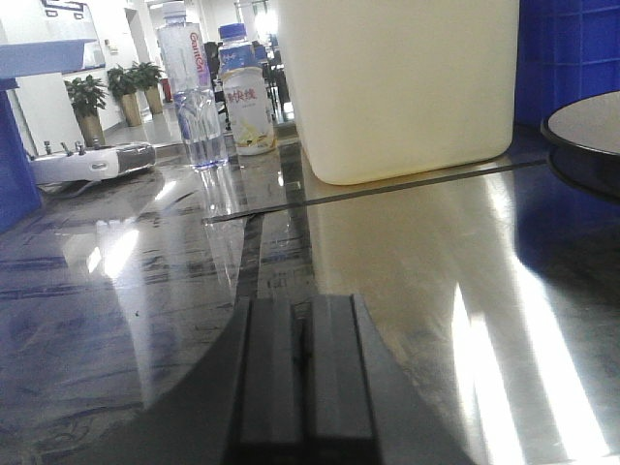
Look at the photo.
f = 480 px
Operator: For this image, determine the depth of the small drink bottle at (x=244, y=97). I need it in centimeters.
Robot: 69.7cm
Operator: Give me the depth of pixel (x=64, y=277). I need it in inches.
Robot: 16.5in
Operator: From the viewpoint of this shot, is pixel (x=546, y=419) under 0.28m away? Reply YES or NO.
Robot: YES
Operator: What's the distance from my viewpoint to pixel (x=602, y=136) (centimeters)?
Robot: 35.6cm
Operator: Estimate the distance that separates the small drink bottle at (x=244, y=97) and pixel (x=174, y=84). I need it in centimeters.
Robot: 9.9cm
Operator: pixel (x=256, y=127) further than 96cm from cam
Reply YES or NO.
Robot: NO
